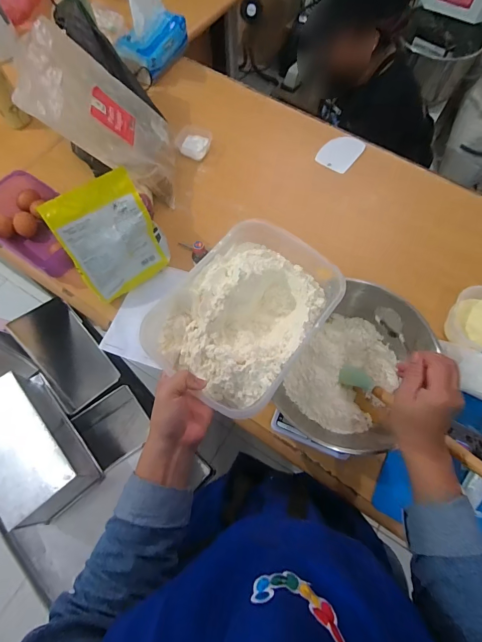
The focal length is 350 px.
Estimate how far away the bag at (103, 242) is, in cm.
63.1
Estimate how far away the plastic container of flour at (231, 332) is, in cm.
45.7
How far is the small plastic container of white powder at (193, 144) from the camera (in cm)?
84.7
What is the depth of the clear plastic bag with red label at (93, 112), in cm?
68.9
